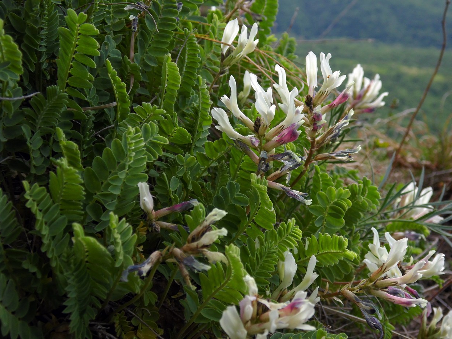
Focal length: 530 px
What's the distance between the wilted flower located at (399,299) and the white flower located at (290,115)?
[A] 9.2 centimeters [B] 6.4 centimeters [C] 3.1 centimeters [D] 4.4 centimeters
A

What's the distance between the surface at (5,258) and the surface at (89,207)?
[A] 3.2 centimeters [B] 1.5 centimeters [C] 0.7 centimeters
A

What's the distance between the surface at (135,193) and the surface at (329,200)?
[A] 9.2 centimeters [B] 6.0 centimeters
A

Where along the depth axis is the wilted flower located at (399,299), counting from the camera?
[A] 22.5 centimeters [B] 92.5 centimeters [C] 45.6 centimeters
A

